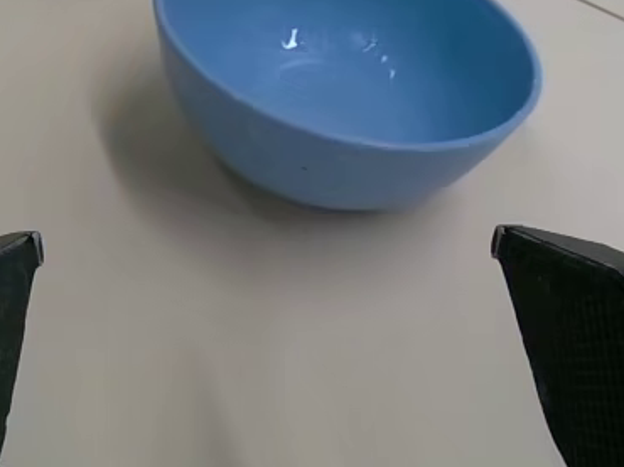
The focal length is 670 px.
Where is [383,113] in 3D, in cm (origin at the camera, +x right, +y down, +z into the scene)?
(2.7, -4.7, 26.1)

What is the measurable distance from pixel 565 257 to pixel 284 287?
128mm

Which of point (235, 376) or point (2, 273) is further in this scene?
point (235, 376)

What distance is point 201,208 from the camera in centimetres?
22.2

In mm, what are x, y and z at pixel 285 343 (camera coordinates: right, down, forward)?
(-8, 32, 195)

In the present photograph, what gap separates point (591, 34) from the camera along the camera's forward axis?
385 millimetres

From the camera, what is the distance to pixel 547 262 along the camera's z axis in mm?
93

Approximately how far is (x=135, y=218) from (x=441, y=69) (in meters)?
0.13

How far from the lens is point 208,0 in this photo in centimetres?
23.9

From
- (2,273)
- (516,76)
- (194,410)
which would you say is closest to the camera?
(2,273)

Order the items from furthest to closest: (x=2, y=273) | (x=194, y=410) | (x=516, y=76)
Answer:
1. (x=516, y=76)
2. (x=194, y=410)
3. (x=2, y=273)

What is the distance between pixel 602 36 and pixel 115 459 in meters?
0.35

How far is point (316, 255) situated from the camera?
0.721ft

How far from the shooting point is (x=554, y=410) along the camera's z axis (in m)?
0.09

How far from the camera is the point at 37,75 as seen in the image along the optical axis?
0.25 m

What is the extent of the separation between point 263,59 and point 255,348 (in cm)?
12.3

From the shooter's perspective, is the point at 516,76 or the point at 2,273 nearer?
the point at 2,273

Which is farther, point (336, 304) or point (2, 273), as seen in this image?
point (336, 304)

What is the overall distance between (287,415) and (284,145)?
0.241 feet

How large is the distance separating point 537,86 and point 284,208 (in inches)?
3.55

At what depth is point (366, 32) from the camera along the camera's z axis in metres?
0.28

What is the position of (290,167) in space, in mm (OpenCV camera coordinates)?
(-6, -19, 193)

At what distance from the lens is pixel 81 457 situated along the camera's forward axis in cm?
15.7
